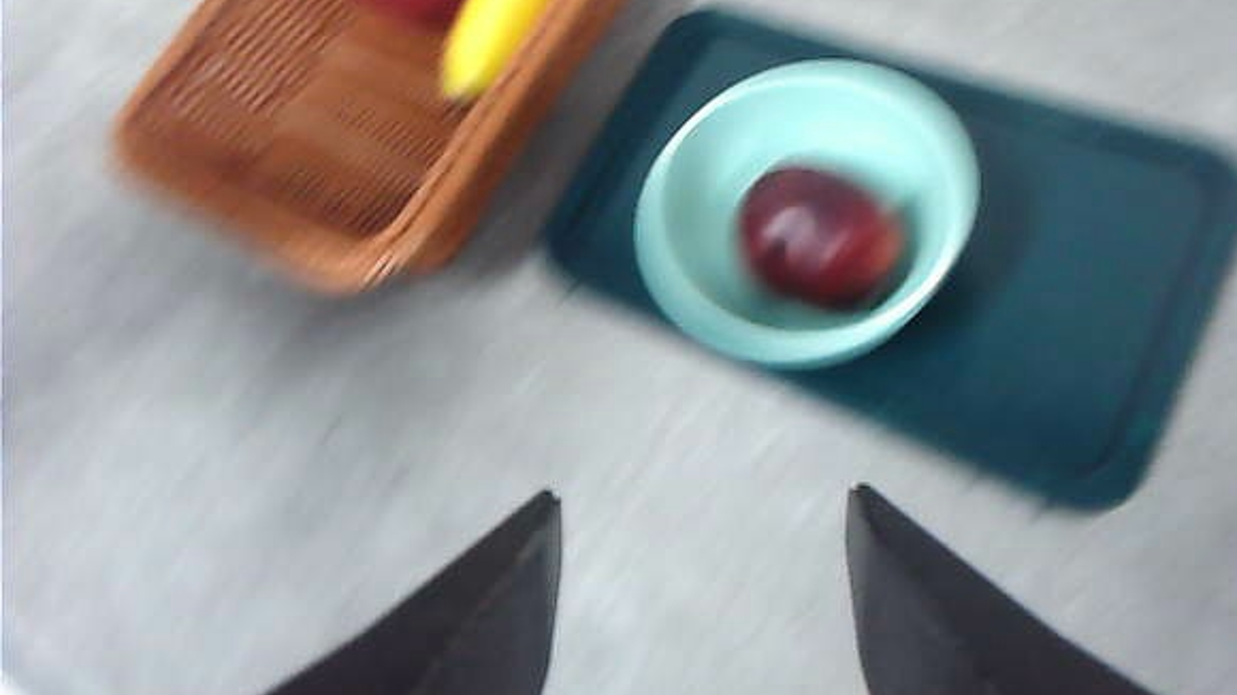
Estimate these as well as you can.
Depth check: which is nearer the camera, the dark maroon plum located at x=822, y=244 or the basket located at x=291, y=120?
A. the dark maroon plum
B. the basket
A.
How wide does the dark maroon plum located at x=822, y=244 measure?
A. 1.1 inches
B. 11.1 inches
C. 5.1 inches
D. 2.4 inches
D.
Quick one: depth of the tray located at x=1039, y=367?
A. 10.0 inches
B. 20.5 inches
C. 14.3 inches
C.
